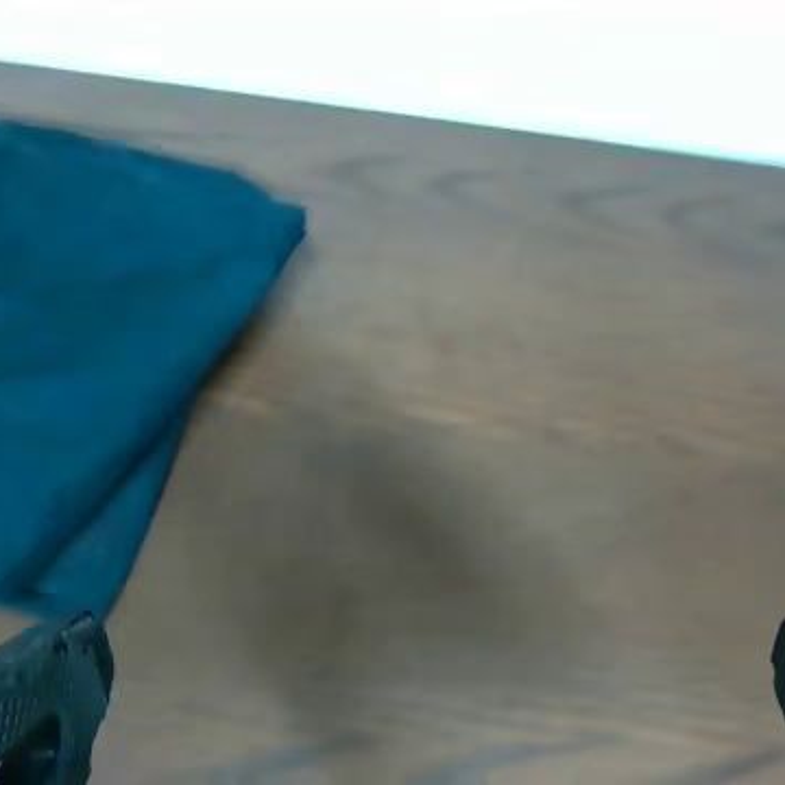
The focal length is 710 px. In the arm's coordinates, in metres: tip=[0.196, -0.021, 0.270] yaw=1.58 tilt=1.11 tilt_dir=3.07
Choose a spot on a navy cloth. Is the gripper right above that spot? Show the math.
Navy cloth: at (1, 367)
Spot straight below the gripper: below the picture
Error right in the picture: about -0.204 m
Error up in the picture: about 0.206 m
Picture right, in the arm's axes = (cos(yaw), sin(yaw)) = (cos(1.58), sin(1.58)) = (-0.009, 1.000)
Picture up, in the arm's axes = (-sin(yaw), cos(yaw)) = (-1.000, -0.009)
Move = error right * picture right + error up * picture up = -0.204 * (-0.009, 1.000) + 0.206 * (-1.000, -0.009) = (-0.204, -0.206) m
Goal = tip + move = (0.196, -0.021) + (-0.204, -0.206) = (-0.008, -0.227) m
Length of the move = sqrt((-0.204)^2 + (-0.206)^2) = 0.290 m
Lined up (within 0.02 m)? 0.290 >= 0.02, so no
